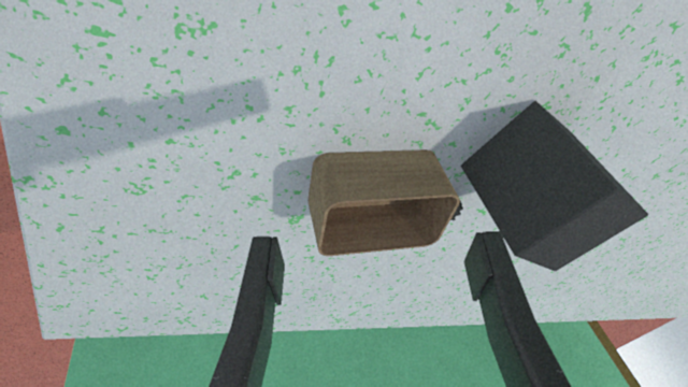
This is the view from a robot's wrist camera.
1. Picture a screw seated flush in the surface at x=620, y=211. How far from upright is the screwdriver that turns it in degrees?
0 deg
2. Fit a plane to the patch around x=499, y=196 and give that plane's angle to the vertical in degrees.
0 deg
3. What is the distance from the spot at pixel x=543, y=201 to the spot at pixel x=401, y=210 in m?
0.087 m
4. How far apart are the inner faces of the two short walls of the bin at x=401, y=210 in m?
0.073 m
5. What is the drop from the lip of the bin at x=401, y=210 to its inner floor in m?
0.035 m
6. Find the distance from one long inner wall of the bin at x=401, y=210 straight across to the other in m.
0.044 m
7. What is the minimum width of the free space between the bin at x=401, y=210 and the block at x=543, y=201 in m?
0.019 m
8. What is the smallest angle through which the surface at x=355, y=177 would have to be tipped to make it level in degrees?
90 deg
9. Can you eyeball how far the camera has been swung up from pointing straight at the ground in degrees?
49 deg
